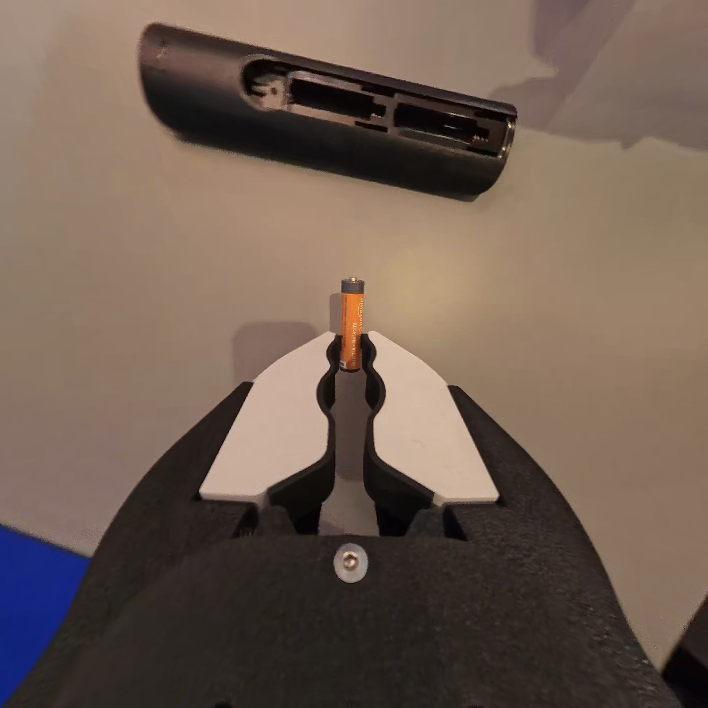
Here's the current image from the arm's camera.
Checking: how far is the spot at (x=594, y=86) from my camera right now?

15.7 centimeters

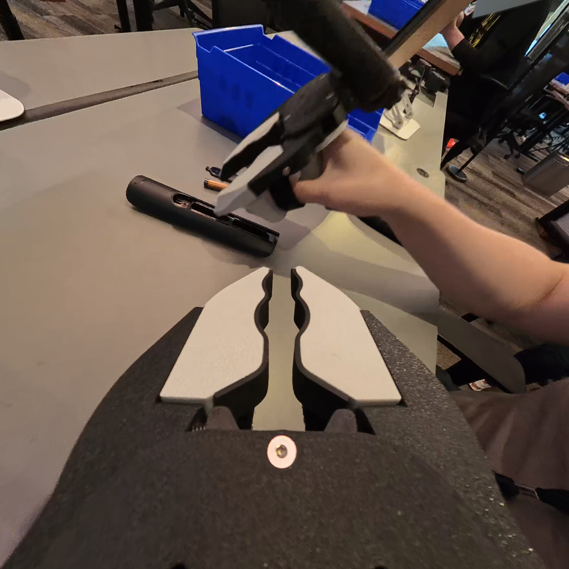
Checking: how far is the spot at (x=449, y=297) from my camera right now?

31.0 centimeters

